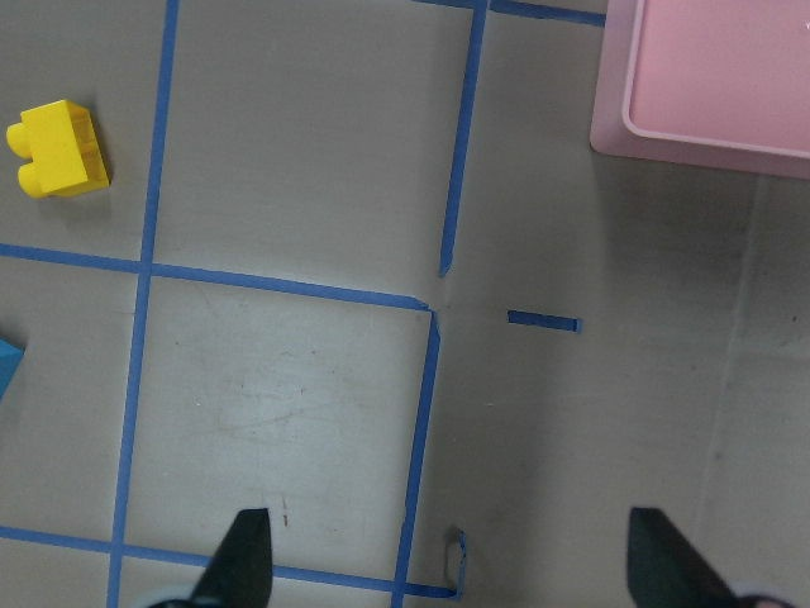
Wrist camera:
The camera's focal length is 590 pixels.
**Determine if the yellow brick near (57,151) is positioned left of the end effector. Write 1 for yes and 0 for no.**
1

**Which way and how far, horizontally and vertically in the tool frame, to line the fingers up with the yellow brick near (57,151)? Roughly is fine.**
To line the gripper up with the yellow brick near (57,151) in its own frame, it should move 28cm to the left and 14cm up.

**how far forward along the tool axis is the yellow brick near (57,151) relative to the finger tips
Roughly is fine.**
The gripper's remaining advance to be level with the yellow brick near (57,151) is 30cm.

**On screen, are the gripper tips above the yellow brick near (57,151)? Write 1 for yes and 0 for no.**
0.

